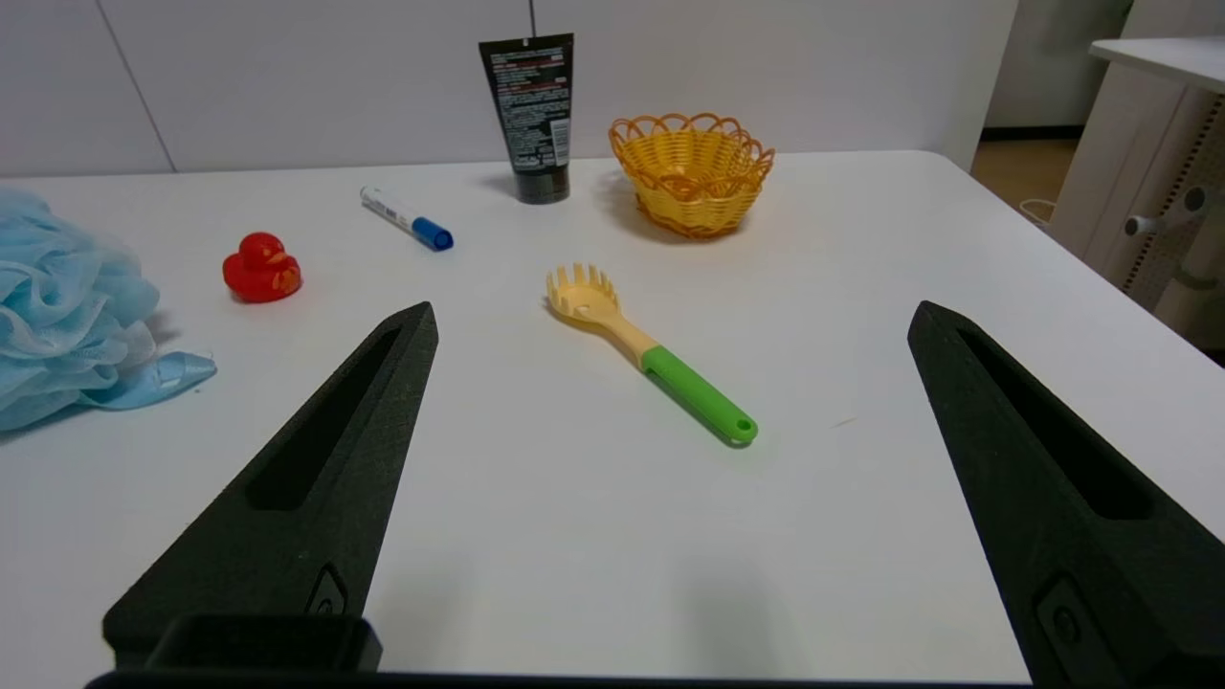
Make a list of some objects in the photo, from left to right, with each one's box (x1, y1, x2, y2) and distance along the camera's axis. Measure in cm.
red rubber duck: [223, 233, 301, 302]; 40.7 cm
blue marker: [360, 187, 454, 251]; 47.1 cm
black cosmetic tube: [479, 33, 573, 204]; 49.6 cm
yellow wicker basket: [609, 113, 775, 239]; 52.5 cm

